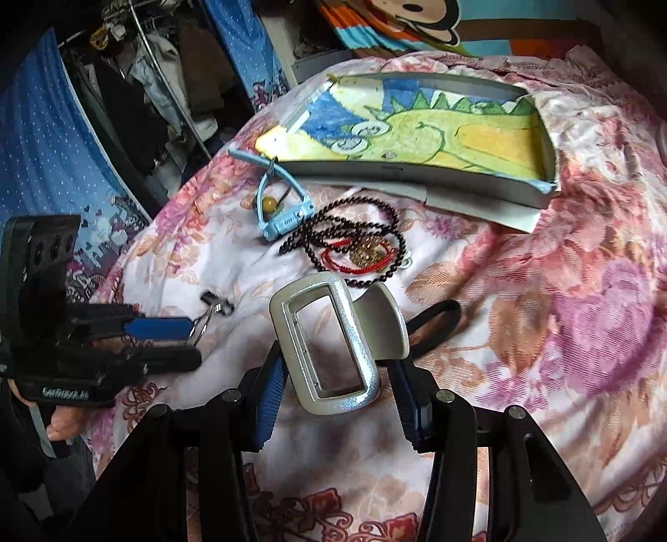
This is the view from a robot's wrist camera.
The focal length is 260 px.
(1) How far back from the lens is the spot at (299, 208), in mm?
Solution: 225
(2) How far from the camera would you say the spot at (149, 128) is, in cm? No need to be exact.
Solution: 64
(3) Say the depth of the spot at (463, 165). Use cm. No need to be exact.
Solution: 23
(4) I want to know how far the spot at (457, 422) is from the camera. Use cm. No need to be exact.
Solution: 6
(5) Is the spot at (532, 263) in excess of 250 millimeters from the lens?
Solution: no
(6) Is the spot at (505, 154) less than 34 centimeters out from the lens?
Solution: yes
